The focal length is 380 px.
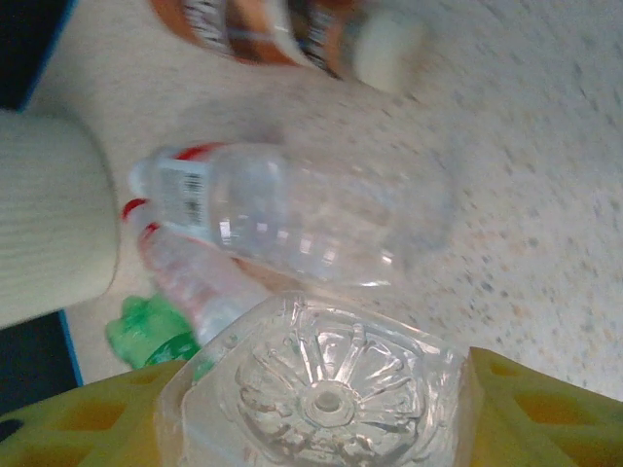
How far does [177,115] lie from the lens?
0.308m

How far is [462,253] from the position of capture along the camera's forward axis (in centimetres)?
17.8

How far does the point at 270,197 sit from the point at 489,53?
0.367 ft

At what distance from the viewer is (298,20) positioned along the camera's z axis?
16.9 cm

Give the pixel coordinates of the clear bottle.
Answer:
(292, 220)

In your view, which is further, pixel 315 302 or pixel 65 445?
pixel 315 302

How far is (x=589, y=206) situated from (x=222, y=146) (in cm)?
16.8

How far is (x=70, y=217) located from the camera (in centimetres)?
36.5

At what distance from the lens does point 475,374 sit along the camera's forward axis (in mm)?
79

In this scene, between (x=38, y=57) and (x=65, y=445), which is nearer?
(x=65, y=445)

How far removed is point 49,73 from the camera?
472mm

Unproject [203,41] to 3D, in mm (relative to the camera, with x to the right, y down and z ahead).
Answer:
(-58, -104, 201)

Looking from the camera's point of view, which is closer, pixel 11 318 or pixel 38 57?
pixel 11 318

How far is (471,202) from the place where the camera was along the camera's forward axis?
17.2cm

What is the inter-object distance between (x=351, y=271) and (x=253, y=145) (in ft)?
0.299

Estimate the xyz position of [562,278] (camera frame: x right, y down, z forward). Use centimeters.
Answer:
(10.2, 1.7, 15.4)

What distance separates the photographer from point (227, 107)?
0.268 metres

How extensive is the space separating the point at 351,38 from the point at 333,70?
1.8 cm
